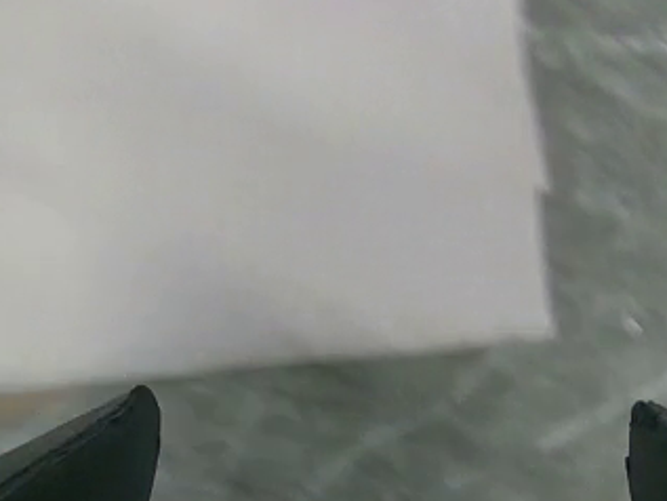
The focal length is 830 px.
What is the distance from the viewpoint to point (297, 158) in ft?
0.959

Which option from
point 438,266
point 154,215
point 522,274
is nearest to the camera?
point 154,215

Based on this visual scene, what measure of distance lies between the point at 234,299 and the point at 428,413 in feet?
0.326

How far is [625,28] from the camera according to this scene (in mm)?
353

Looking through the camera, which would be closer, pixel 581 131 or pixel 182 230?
pixel 182 230

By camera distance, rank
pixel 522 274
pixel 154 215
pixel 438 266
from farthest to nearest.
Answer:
pixel 522 274, pixel 438 266, pixel 154 215

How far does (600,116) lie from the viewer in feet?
1.146

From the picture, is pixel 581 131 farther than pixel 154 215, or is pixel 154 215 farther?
pixel 581 131

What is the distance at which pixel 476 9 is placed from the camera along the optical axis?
1.017ft

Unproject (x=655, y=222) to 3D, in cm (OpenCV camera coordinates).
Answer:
(14.2, -1.3, 35.3)

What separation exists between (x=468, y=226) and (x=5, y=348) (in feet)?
0.549

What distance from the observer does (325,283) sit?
29.4 centimetres

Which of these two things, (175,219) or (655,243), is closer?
(175,219)

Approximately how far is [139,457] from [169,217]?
149 mm

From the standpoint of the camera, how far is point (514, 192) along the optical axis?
325mm

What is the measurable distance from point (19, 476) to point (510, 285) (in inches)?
9.96

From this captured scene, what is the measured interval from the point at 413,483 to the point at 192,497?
88 millimetres

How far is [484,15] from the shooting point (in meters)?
0.312

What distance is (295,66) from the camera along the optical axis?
0.959ft

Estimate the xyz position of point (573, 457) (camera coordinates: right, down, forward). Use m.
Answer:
(0.104, 0.090, 0.344)

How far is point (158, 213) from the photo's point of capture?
0.283 metres

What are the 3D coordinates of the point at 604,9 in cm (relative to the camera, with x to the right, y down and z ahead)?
(11.7, -10.3, 35.1)

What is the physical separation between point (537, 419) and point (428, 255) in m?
0.094
